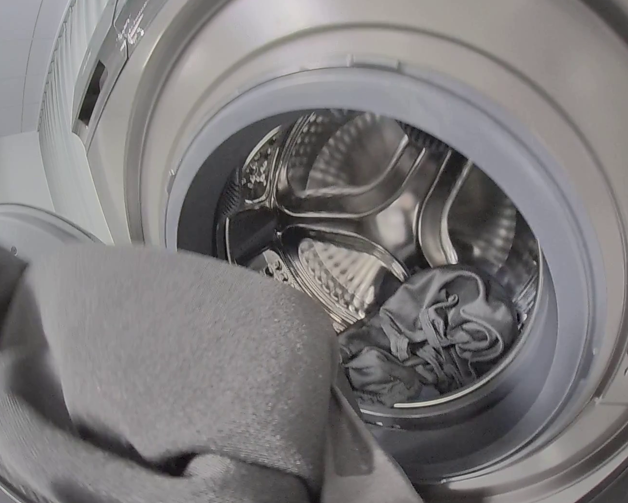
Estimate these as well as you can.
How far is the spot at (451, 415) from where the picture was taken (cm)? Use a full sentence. The distance between the lens and the spot at (451, 415) is 19.8 cm.
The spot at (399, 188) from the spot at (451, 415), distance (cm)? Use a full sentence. Taking depth into account, the spot at (399, 188) and the spot at (451, 415) are 30.1 cm apart.
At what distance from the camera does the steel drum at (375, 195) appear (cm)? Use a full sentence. The distance between the lens and the steel drum at (375, 195) is 38.9 cm.
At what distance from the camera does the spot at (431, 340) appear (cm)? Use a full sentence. The camera sees the spot at (431, 340) at a depth of 29.1 cm.
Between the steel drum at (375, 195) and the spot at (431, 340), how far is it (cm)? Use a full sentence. Taking depth into account, the spot at (431, 340) and the steel drum at (375, 195) are 22.8 cm apart.
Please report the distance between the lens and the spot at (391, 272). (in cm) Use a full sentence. The distance from the camera to the spot at (391, 272) is 43.1 cm.
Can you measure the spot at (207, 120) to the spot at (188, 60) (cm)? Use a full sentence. The spot at (207, 120) and the spot at (188, 60) sit about 5.0 cm from each other.
